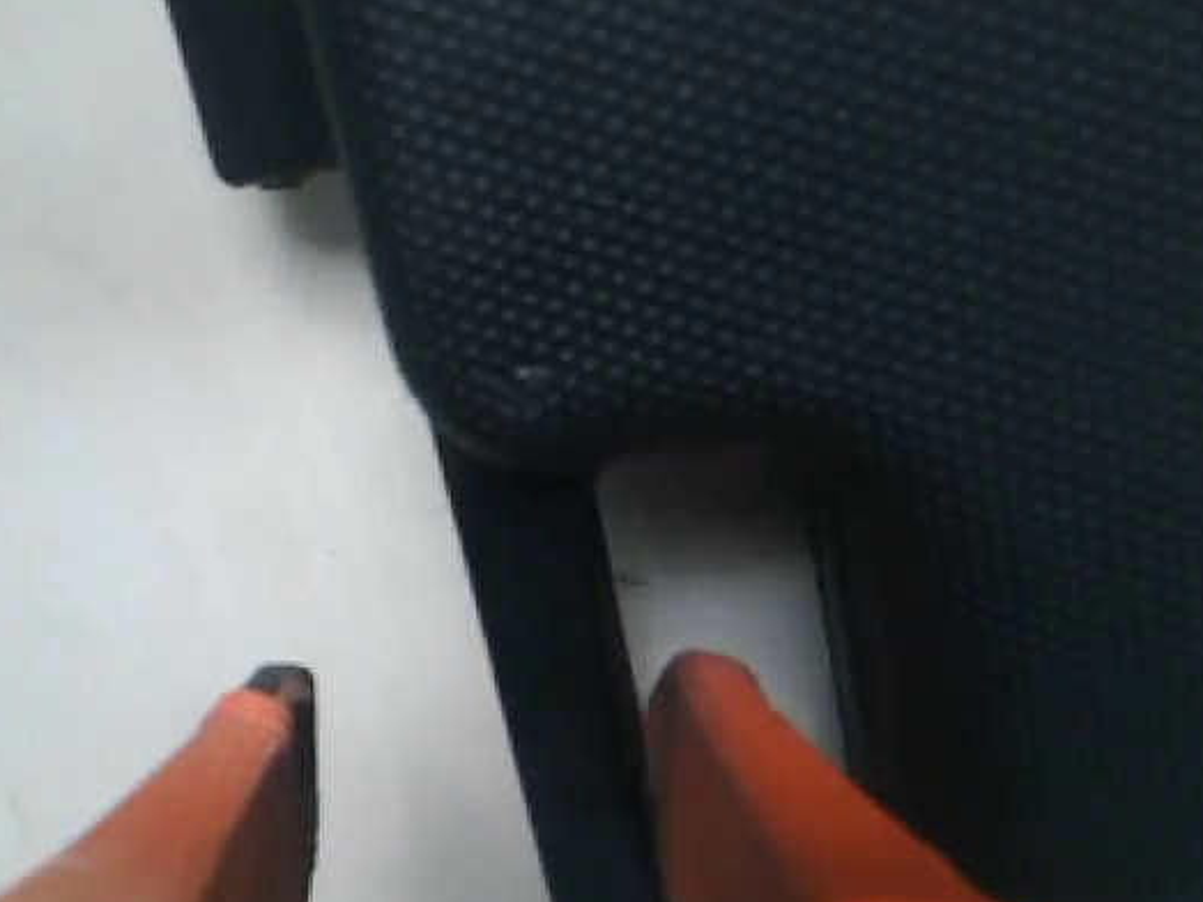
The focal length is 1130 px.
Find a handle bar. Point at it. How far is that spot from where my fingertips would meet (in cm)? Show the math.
Where the fingertips would meet: at (493, 745), depth ≈ 12.0 cm
Handle bar: at (525, 562), depth ≈ 11.8 cm
Forward = object depth - fingertip depth = 11.8 - 12.0 = -0.2 cm
Right of the fingertips ≈ 0.3 cm
Down from the fingertips ≈ -2.0 cm
Straight-line distance = sqrt(forward^2 + right^2 + down^2) = sqrt((-0.2)^2 + 0.3^2 + (-2.0)^2) = 2.0 cm
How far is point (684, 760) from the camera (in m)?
0.107
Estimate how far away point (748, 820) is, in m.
0.089
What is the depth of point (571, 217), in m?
0.100
